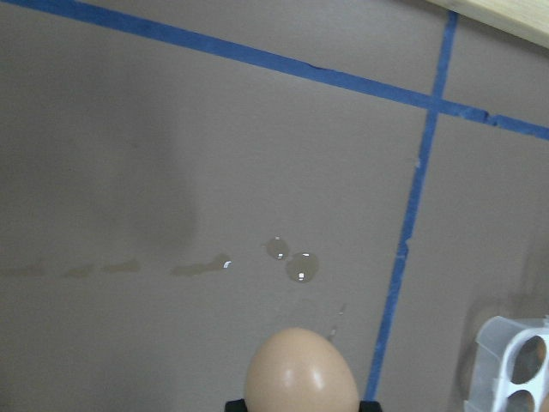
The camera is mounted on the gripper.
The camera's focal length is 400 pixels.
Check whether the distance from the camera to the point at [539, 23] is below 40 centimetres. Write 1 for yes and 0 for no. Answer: 1
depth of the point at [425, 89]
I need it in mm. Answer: 291 millimetres
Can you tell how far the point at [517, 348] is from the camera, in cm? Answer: 31.2 centimetres
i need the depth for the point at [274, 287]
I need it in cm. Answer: 27.6 centimetres
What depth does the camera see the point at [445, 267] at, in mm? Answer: 318 millimetres
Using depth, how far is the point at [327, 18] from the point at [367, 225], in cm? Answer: 14.4 centimetres
